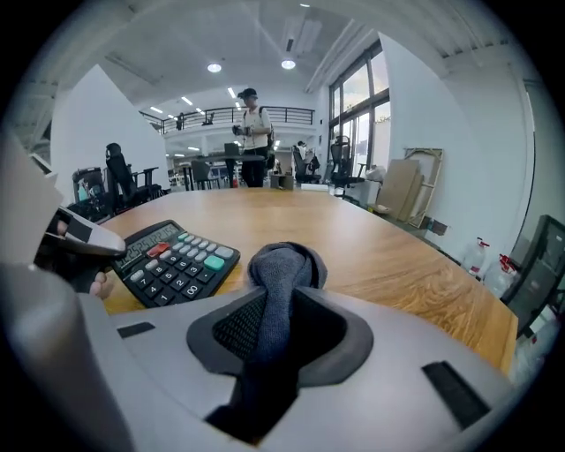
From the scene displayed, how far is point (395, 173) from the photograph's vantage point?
1769 mm

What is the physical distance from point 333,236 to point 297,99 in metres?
7.054

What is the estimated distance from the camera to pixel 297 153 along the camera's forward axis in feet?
9.245

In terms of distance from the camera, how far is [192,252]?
15.7cm

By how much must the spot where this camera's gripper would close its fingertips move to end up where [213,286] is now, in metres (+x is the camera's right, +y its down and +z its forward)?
(-0.065, 0.012, 0.013)

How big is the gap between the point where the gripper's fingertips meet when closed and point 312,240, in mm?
141

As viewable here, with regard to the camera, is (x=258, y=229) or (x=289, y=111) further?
(x=289, y=111)

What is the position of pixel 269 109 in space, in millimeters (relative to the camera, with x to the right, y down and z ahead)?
(-583, -4944, 4707)

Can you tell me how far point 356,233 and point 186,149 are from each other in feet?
23.789

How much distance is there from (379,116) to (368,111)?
16.06 inches

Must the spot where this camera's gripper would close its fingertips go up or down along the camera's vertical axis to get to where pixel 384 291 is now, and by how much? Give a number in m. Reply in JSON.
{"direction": "down", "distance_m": 0.027}

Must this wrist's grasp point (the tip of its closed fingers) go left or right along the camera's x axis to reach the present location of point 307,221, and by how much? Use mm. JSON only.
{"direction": "right", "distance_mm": 67}

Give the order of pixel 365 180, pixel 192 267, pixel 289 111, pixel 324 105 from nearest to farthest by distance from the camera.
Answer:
1. pixel 192 267
2. pixel 365 180
3. pixel 324 105
4. pixel 289 111

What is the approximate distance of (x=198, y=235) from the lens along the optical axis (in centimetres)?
23.6

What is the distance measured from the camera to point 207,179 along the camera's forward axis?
2159mm

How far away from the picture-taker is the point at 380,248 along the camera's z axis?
0.678 feet

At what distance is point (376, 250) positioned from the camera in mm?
202

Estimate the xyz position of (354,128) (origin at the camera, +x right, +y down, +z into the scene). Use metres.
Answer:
(2.110, -2.797, 3.163)

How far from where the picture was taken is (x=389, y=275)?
14.3cm

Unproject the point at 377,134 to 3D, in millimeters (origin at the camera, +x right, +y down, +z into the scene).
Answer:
(2291, -2148, 2470)

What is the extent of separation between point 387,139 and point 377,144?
1.039 feet

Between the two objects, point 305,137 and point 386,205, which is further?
point 305,137

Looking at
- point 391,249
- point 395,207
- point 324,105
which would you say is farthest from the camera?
point 324,105

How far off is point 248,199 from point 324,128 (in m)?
5.591

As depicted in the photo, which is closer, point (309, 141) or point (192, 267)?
point (192, 267)

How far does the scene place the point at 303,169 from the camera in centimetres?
275.2

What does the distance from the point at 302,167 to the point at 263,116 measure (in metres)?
1.541
